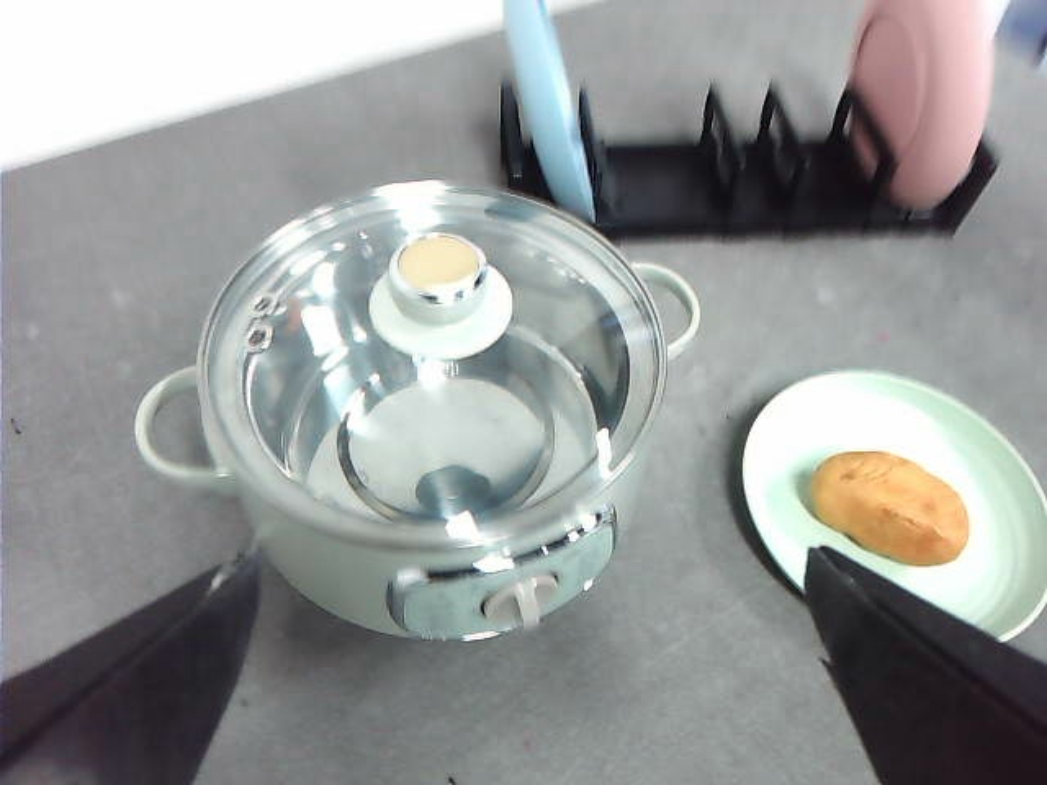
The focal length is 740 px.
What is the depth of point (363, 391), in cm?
48.4
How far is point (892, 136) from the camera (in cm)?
61.5
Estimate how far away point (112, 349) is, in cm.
55.6
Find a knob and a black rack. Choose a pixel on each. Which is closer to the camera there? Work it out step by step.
Knob: at (514, 605), depth ≈ 36.0 cm
Black rack: at (776, 183), depth ≈ 68.0 cm
Comparison: 36.0 < 68.0
Answer: knob
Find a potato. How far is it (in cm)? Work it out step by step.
Pixel: (903, 514)
Edge pixels: (869, 550), (912, 464)
Size in the image = sqrt((912 - 869)^2 + (550 - 464)^2) = 96 px
Actual size ≈ 6.1 cm
Depth = focal length * actual size / size in the image = 740 * 6.1 / 96 = 47.0 cm
